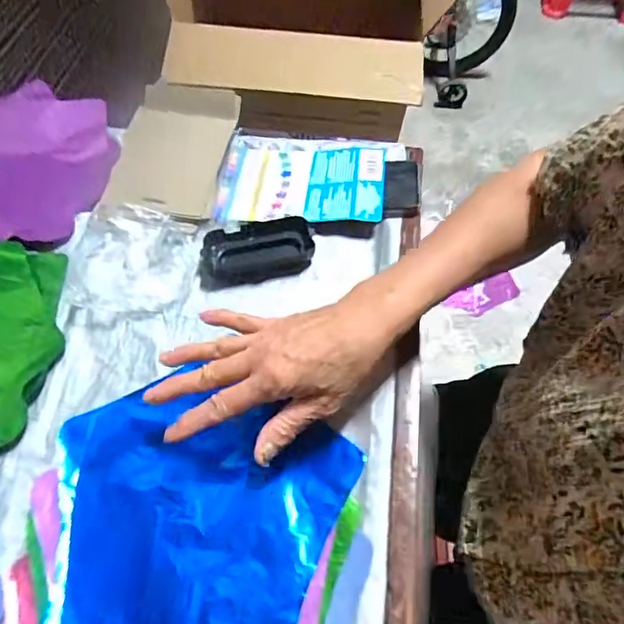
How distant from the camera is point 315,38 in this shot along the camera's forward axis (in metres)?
1.040

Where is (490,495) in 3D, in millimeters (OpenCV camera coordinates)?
(141, 145, 394)

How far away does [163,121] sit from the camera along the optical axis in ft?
1.906

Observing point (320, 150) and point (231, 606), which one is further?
point (320, 150)

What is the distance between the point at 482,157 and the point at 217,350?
1482 millimetres

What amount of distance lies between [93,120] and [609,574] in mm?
656

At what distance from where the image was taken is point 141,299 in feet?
1.535

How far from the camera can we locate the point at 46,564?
1.168 feet

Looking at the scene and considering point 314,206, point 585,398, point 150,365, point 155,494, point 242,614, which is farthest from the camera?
point 314,206

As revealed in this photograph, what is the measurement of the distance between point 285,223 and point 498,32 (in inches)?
86.14

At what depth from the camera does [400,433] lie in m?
0.400

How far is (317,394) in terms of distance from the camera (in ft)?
1.140

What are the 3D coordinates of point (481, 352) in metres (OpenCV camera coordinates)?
(0.427, 0.100, 1.245)

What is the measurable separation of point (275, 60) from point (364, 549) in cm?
110.6

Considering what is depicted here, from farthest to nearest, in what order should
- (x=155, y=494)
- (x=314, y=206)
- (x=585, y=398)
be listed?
1. (x=314, y=206)
2. (x=155, y=494)
3. (x=585, y=398)

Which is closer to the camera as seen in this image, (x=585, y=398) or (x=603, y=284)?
(x=585, y=398)

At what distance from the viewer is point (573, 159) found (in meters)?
0.361

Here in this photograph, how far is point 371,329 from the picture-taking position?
34.9cm

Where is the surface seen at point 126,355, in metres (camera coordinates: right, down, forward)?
(-0.172, 0.040, 0.449)

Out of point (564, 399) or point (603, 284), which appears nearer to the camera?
point (564, 399)

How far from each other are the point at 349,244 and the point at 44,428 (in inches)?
13.18

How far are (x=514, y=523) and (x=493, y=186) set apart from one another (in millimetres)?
268

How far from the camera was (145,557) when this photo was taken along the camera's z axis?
36.3cm
